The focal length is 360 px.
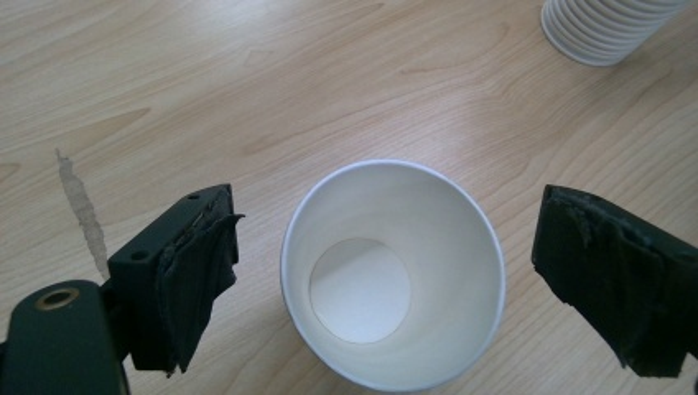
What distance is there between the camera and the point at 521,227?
20.9cm

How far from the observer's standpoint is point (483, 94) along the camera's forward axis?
0.789ft

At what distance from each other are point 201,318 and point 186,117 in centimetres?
16.5

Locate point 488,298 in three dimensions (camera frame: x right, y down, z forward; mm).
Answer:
(45, 33, 116)

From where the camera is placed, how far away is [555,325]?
0.626 ft

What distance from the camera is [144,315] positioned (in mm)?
65

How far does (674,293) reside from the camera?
63 millimetres

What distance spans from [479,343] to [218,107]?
18.8cm

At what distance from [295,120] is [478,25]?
0.158 metres

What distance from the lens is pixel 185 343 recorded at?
2.82 inches

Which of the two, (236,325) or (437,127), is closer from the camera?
(236,325)

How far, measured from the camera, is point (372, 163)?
4.64 inches

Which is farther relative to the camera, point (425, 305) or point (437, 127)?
point (437, 127)

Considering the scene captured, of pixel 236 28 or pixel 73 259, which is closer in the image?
pixel 73 259

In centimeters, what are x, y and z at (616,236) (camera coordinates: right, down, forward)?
(5.4, 0.8, 7.2)

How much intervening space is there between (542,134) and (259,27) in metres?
0.202

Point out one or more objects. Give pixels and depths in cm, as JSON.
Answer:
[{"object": "single paper cup", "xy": [392, 274], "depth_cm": 19.0}]

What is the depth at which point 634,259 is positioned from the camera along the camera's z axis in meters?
0.068
